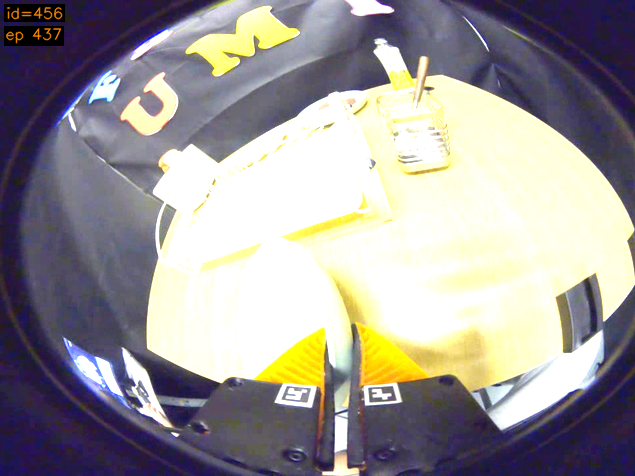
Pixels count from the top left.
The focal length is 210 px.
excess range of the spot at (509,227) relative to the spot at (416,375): 8.0 centimetres
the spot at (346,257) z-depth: 23.5 centimetres
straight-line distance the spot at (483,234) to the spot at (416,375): 17.2 centimetres
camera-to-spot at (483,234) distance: 16.5 centimetres
